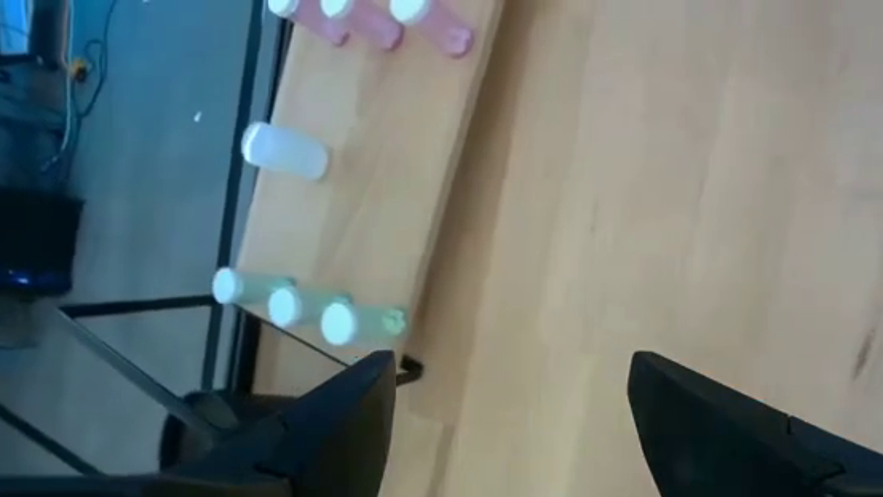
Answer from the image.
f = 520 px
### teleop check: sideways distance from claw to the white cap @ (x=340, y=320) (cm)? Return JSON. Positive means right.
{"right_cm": -8.9}

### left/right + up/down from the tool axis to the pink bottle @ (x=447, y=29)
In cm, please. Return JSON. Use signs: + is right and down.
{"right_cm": -2.3, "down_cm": -10.3}

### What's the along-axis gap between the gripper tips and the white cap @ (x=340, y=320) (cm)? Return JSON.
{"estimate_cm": 20.4}

